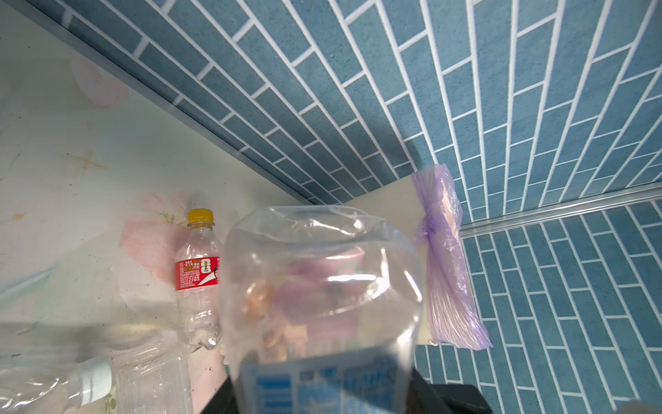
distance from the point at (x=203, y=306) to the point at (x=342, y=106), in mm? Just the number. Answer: 331
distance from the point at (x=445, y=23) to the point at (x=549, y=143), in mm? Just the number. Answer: 346
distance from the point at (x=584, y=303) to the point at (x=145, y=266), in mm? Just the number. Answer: 930
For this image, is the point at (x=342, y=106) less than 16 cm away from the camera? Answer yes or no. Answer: no
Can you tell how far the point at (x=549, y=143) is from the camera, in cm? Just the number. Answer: 44.3
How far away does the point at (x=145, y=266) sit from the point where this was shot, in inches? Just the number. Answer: 10.9
